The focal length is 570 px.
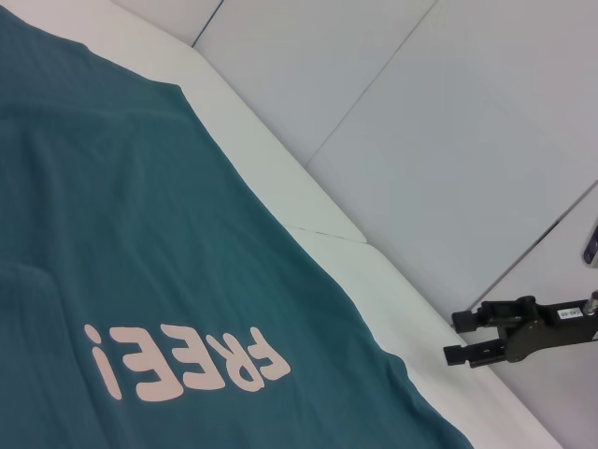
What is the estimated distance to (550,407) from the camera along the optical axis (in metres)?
0.777

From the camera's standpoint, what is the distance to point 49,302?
304mm

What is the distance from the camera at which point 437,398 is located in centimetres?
59.5

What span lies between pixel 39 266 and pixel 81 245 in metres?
0.049

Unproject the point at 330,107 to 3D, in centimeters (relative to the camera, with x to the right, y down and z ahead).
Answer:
(6.6, -21.4, 100.6)

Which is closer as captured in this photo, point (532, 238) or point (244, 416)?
point (244, 416)

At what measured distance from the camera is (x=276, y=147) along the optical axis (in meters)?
1.004

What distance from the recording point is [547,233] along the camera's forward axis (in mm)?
798

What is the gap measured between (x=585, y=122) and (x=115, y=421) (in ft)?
2.405

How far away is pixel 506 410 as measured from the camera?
717 mm

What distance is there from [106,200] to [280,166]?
1.636 feet

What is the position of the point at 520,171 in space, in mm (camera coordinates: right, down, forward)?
(326, -81, 821)

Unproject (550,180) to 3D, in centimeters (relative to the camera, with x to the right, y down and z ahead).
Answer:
(35.9, -6.7, 79.9)

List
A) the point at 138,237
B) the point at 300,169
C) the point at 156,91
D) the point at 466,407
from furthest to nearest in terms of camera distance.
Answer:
the point at 300,169
the point at 156,91
the point at 466,407
the point at 138,237

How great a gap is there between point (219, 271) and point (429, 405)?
0.224 m

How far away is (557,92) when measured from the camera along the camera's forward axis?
2.623ft

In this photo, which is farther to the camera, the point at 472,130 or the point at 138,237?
the point at 472,130

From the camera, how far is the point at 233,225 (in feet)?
1.917

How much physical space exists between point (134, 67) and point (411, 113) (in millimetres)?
431

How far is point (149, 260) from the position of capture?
0.425 m

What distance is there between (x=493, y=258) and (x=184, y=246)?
0.523 metres

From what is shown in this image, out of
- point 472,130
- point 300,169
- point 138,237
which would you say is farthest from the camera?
point 300,169
